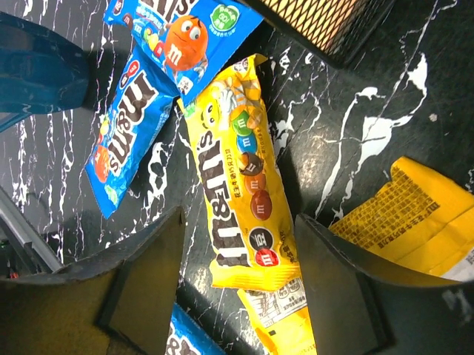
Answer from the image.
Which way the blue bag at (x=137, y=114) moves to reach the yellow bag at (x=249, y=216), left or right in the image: right.
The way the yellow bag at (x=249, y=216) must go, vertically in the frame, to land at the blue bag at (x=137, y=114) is up.
